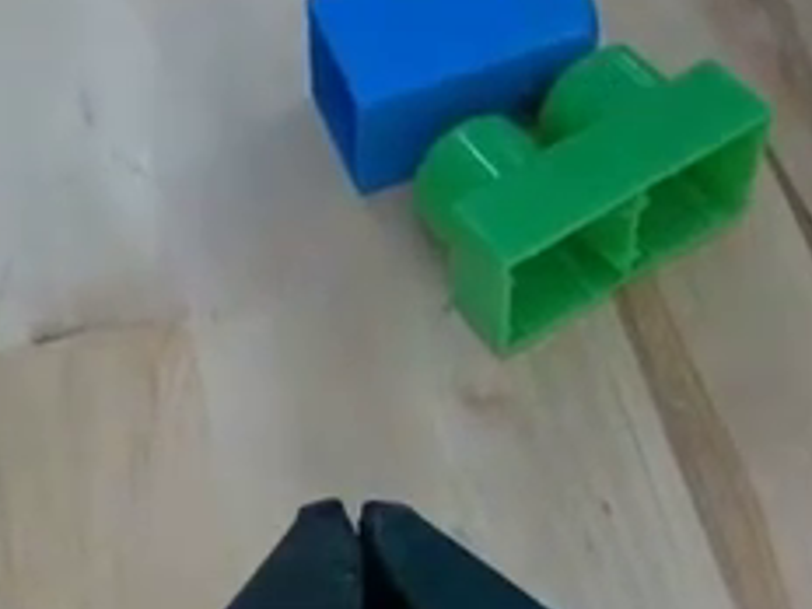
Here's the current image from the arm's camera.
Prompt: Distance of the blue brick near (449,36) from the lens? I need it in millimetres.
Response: 233 millimetres, roughly.

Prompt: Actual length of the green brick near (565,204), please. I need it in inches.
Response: I'd say 2.6 inches.

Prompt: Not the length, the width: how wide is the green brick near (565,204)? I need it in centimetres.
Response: Best guess: 4.1 centimetres.

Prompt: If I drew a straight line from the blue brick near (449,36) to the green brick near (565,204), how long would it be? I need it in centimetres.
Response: Roughly 4.7 centimetres.

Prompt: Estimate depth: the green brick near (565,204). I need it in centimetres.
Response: Estimated at 21.1 centimetres.

